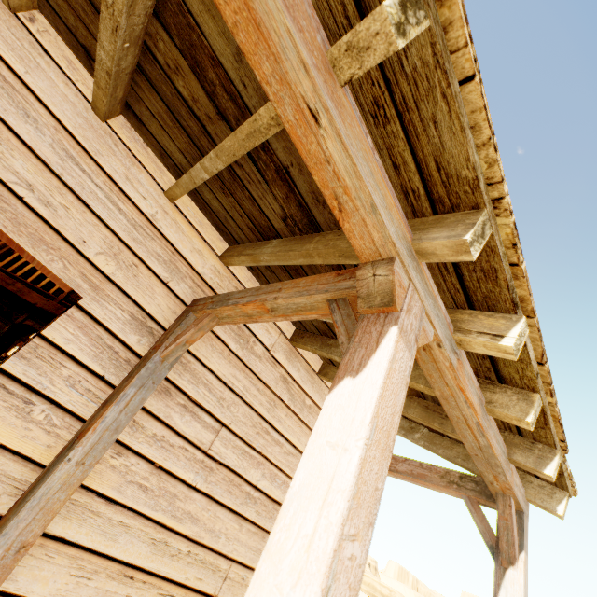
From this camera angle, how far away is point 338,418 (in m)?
0.89

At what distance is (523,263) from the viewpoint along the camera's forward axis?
4.02ft

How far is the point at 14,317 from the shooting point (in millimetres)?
6816

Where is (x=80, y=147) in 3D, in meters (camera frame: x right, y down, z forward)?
(-1.53, -1.06, 2.09)

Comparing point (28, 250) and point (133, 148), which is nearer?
point (28, 250)

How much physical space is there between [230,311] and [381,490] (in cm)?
148

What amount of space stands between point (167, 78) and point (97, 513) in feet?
8.91

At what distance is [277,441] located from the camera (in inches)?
123

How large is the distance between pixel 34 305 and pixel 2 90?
6863mm

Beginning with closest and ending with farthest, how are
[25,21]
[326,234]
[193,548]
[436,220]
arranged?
[436,220], [326,234], [25,21], [193,548]

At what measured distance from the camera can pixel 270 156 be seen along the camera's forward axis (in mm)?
1612

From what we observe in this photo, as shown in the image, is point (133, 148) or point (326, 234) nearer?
point (326, 234)

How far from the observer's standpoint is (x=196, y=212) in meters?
2.71

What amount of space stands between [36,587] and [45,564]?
0.34ft

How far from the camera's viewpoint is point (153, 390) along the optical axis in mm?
2123

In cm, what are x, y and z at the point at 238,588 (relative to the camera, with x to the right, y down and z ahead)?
(-53, 255, 262)

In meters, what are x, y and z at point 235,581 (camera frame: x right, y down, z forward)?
(-0.55, 2.48, 2.61)

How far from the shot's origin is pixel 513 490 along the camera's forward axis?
2.11m

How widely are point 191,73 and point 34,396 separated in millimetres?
2043

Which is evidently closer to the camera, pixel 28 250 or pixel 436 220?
pixel 436 220

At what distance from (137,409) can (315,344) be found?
167 cm

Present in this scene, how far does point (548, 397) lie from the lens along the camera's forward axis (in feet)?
5.60

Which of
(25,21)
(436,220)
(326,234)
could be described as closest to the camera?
(436,220)
